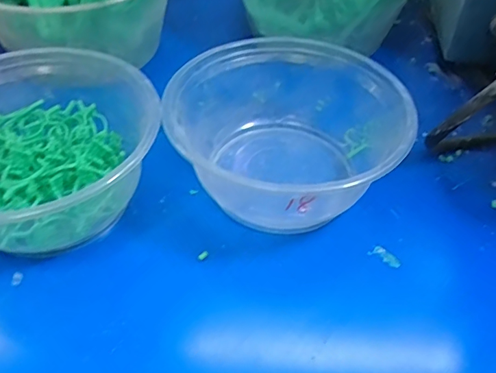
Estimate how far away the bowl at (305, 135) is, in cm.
30.1
